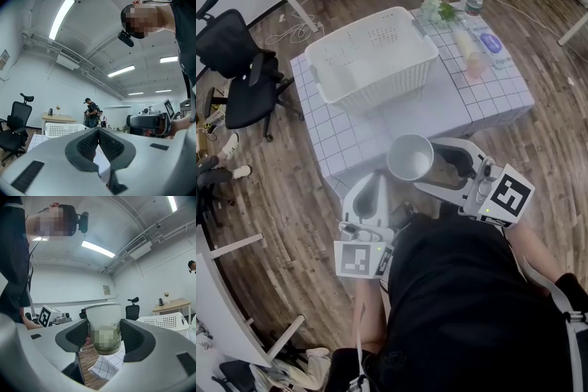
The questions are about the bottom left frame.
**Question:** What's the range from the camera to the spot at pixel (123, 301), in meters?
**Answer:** 3.025

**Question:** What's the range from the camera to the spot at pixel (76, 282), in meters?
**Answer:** 2.596

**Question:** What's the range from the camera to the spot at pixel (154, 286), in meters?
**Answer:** 1.631

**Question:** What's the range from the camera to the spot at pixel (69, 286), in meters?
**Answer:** 2.421

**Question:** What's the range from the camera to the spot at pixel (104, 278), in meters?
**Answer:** 3.426

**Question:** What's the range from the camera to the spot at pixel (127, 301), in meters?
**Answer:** 2.807

